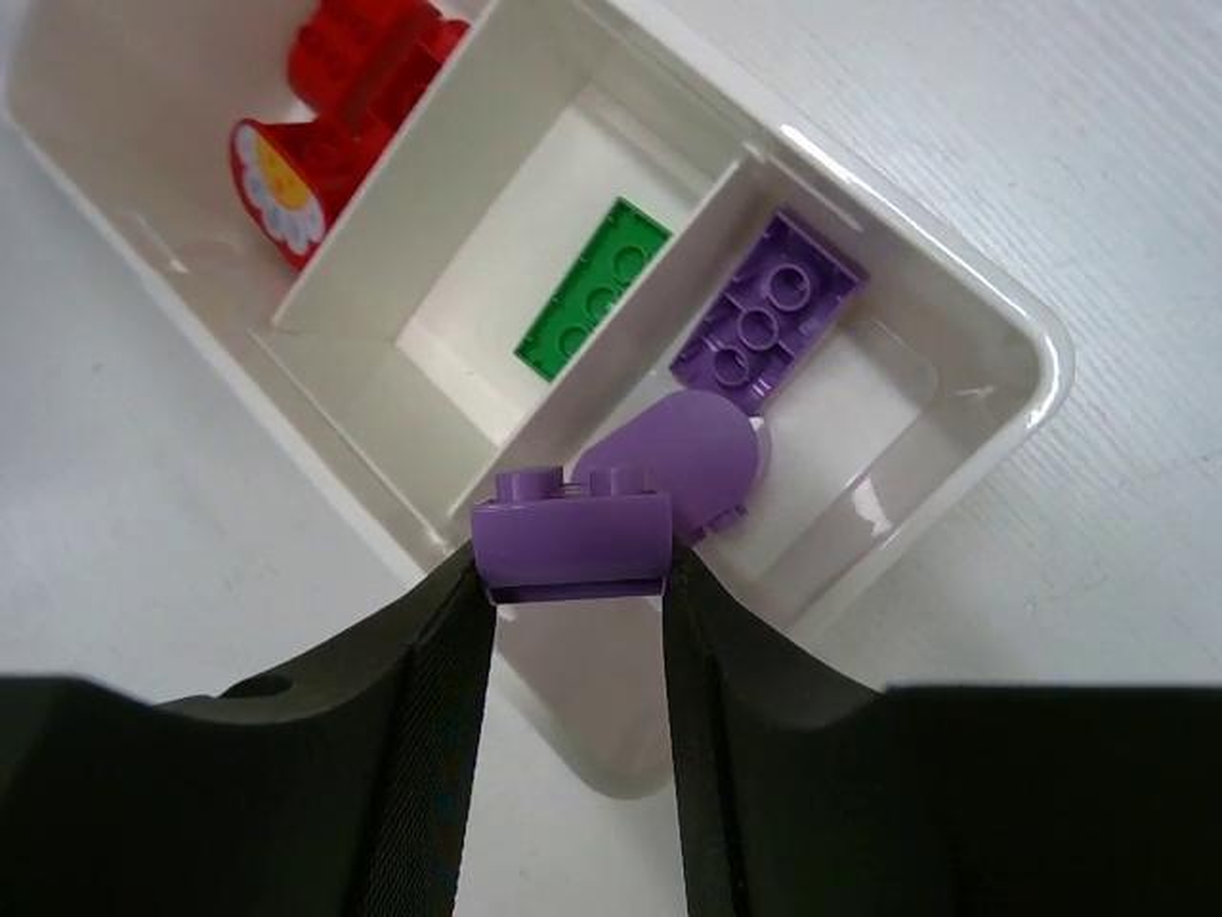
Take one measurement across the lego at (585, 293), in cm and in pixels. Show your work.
Real size ≈ 6.4 cm
Edge pixels: (531, 366), (646, 214)
Size in pixels = √((646 - 531)² + (366 - 214)²) = 191 px
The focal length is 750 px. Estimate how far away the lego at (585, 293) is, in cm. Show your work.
Depth = focal length · real size / size in pixels = 750 · 6.4 / 191 = 25.1 cm
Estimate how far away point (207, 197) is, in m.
0.295
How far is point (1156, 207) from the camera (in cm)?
21.4
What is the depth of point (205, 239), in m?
0.269
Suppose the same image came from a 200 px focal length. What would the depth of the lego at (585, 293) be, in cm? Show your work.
Depth = focal length · real size / size in pixels = 200 · 6.4 / 191 = 6.7 cm
